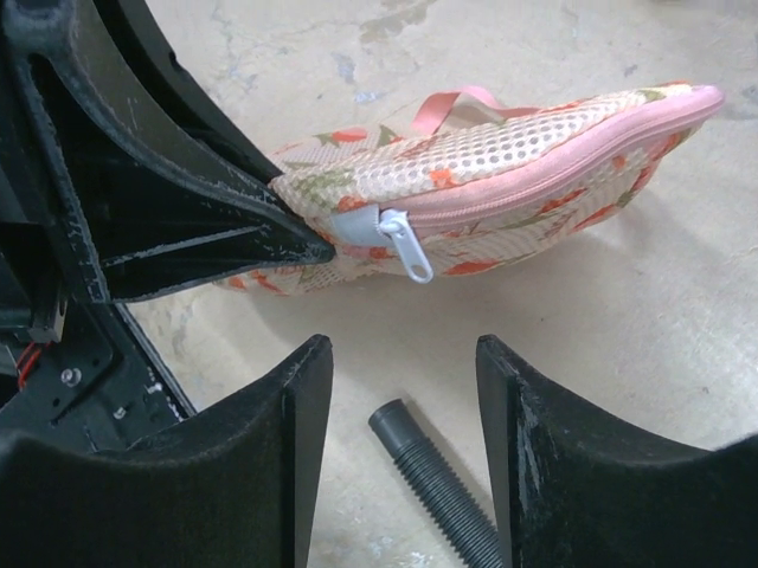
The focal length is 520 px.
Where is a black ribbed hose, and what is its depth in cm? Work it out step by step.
Pixel: (453, 508)
Endpoints: (420, 501), (456, 476)
Apparent span = √((456 - 420)² + (501 - 476)²) = 44 px
Real span ≈ 2.3 cm
Depth = focal length · real span / apparent span = 520 · 2.3 / 44 = 27.2 cm
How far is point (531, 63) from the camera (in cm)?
36.6
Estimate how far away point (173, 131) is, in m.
0.131
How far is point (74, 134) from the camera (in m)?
0.114
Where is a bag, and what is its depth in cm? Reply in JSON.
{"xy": [449, 201], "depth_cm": 12.9}
